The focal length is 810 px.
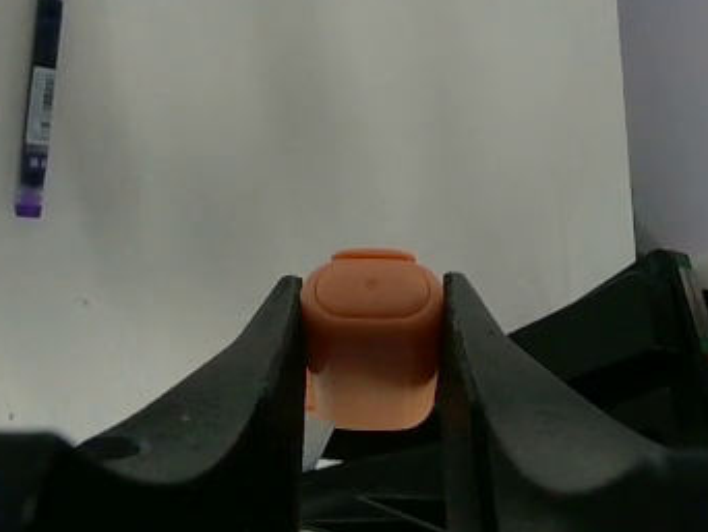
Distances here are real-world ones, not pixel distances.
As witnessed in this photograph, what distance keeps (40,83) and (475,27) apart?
295 millimetres

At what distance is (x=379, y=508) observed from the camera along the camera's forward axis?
0.218 m

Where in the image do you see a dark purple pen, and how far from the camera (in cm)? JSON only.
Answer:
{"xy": [42, 40], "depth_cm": 31.0}

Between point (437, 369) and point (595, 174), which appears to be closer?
point (437, 369)

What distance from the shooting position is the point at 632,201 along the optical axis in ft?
2.279

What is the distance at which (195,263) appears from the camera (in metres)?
0.381

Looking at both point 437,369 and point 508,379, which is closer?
point 508,379

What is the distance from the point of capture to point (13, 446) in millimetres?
40

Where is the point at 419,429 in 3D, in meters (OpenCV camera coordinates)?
(0.017, 0.041, 0.212)

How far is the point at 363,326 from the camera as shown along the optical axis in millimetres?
129

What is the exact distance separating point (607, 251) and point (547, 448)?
0.624 m

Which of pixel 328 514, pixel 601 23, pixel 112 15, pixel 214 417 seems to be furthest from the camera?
pixel 601 23

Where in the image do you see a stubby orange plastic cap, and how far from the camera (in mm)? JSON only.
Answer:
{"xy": [369, 344], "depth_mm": 131}

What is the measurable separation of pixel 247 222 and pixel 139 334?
0.245 feet

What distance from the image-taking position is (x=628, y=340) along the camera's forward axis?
18.9cm

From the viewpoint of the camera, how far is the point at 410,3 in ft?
1.524

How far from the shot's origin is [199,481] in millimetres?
65

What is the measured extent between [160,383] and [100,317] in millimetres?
45

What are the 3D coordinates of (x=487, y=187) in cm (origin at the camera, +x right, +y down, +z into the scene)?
(8.9, -5.3, 53.9)
